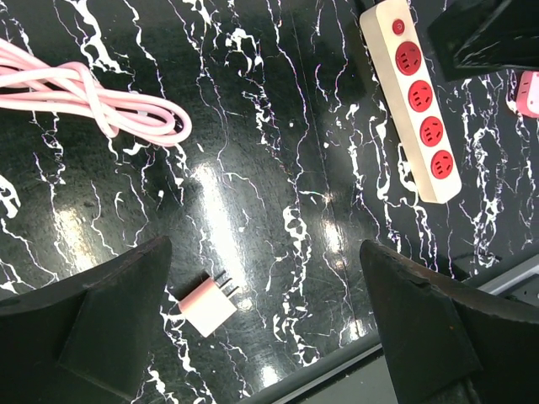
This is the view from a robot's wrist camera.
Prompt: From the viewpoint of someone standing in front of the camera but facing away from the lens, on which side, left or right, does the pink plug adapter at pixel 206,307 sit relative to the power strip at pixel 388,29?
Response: left

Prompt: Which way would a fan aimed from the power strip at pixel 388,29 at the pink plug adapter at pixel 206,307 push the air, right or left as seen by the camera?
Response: left

